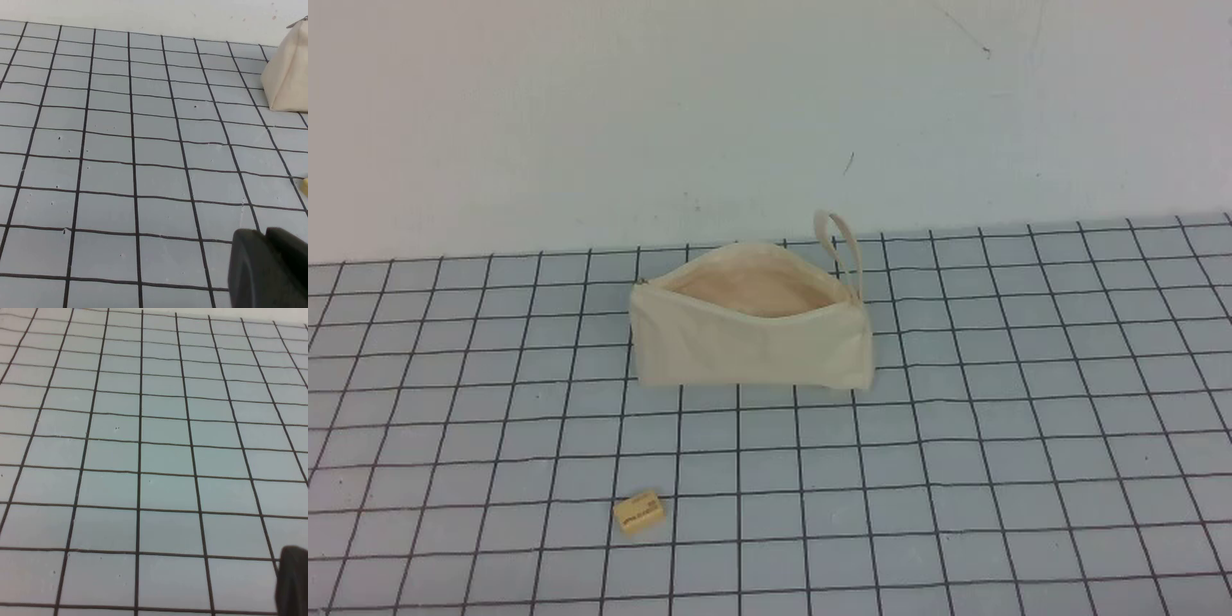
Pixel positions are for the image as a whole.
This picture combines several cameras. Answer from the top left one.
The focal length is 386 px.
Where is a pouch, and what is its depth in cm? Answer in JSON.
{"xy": [292, 77], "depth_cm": 42.3}
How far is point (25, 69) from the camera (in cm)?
47.0
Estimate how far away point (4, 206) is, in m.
0.307
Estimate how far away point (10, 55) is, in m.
0.492
